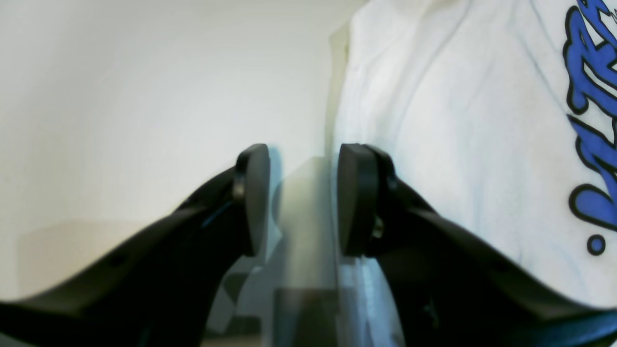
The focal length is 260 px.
[INFO] the surface at (517, 207)–the surface at (66, 209) distance: 23cm
[INFO] range to the t-shirt located at (458, 120): 14cm
